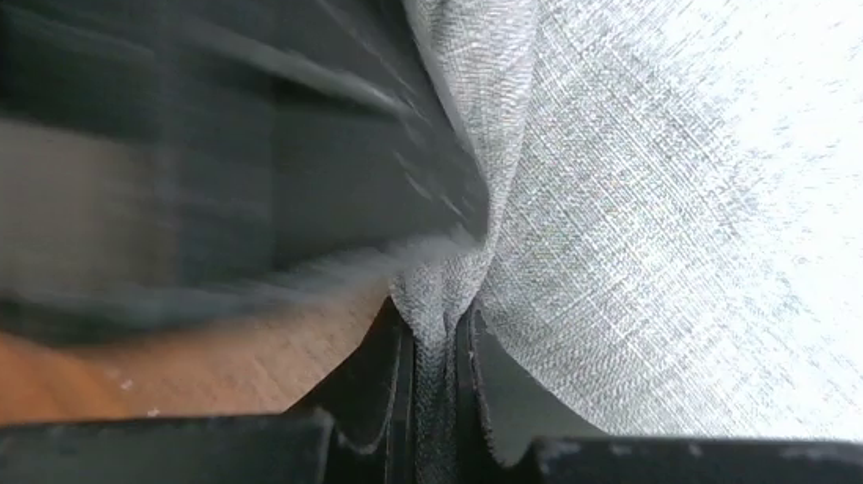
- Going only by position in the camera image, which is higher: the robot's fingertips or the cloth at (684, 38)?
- The cloth at (684, 38) is higher in the camera image.
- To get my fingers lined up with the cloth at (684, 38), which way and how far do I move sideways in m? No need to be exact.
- Estimate: 0.06 metres to the right.
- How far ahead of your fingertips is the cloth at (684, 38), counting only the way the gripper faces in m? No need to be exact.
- Roughly 0.05 metres.
